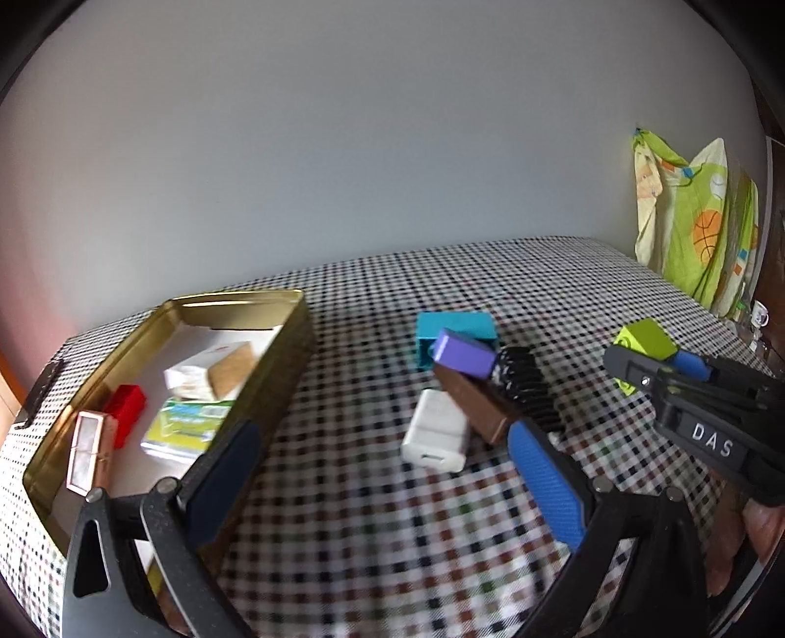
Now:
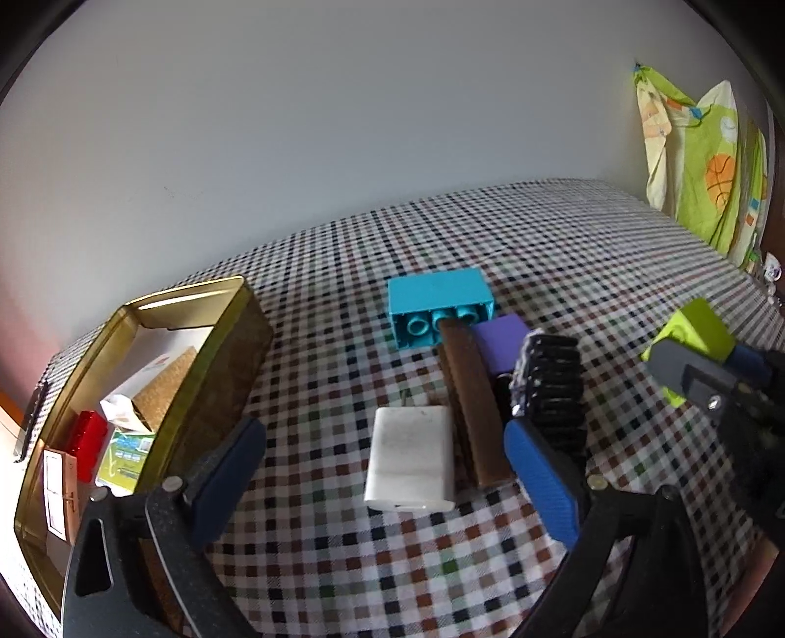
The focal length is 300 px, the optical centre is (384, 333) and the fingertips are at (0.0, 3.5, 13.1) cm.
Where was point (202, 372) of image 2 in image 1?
[272, 357]
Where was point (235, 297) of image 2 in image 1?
[298, 306]
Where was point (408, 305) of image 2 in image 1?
[432, 333]
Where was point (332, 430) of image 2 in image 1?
[372, 412]
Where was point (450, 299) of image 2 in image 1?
[466, 331]
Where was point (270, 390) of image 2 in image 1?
[317, 382]
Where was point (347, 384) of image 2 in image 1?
[382, 381]
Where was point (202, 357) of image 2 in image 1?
[273, 346]
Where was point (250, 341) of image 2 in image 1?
[303, 343]
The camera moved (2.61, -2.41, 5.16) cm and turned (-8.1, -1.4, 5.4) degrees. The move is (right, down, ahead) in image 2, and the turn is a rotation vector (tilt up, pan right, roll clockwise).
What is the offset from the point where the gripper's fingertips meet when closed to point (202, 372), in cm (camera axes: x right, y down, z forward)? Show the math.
In image 1: (272, 357)
Lens distortion: too large to triangulate
Depth by eye ≈ 12.7 cm
Right of the camera ≈ -8.9 cm
Down from the camera ≈ 1.9 cm
From the fingertips = (right, down, depth) - fingertips = (-8.9, 1.9, 12.7) - (0.0, 3.5, 13.1) = (-8.9, -1.6, -0.4) cm
If I closed now, would that point be between the fingertips? no
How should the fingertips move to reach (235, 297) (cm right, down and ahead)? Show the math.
In image 1: (298, 306)
Lens distortion: too large to triangulate
Depth by eye ≈ 16.2 cm
Right of the camera ≈ -8.9 cm
Down from the camera ≈ -2.2 cm
From the fingertips = (right, down, depth) - fingertips = (-8.9, -2.2, 16.2) - (0.0, 3.5, 13.1) = (-8.9, -5.7, 3.1) cm
If I closed now, would that point be between the fingertips? no
